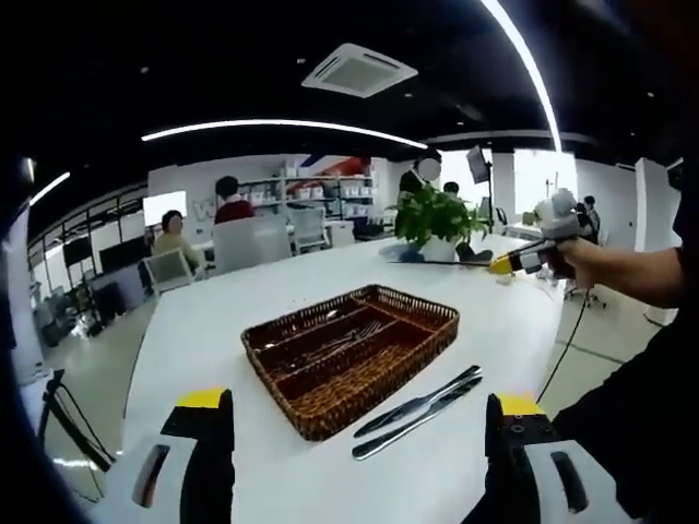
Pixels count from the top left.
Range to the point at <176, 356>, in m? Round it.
around 0.37 m
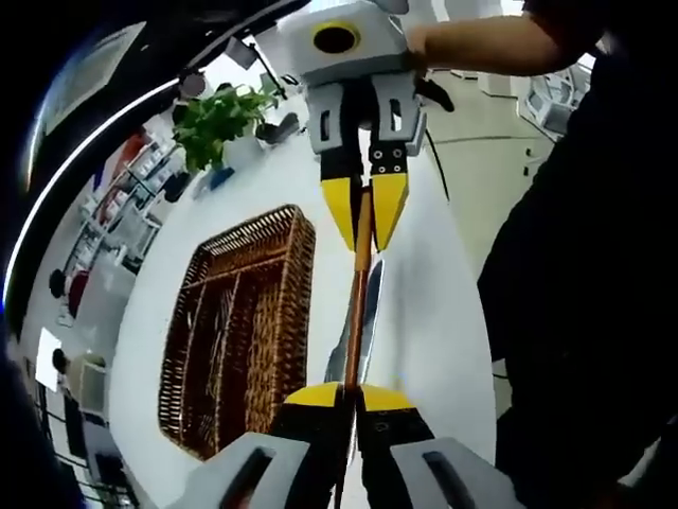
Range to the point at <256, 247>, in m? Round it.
around 0.35 m
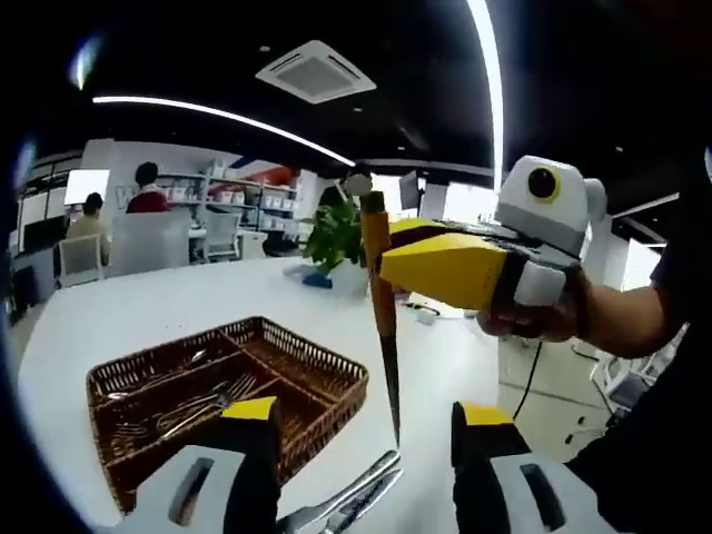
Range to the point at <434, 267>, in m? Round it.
around 0.08 m
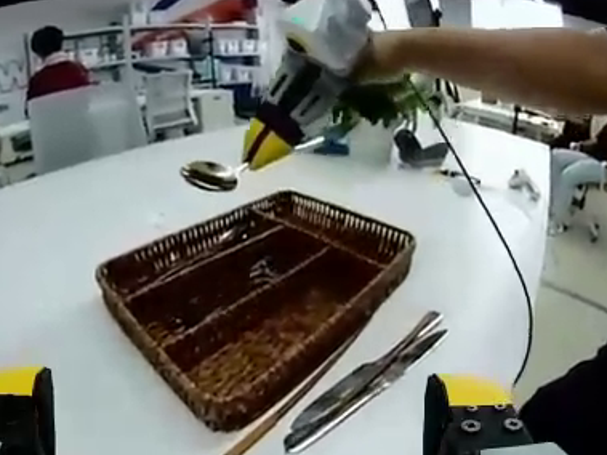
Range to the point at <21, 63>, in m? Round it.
around 2.98 m
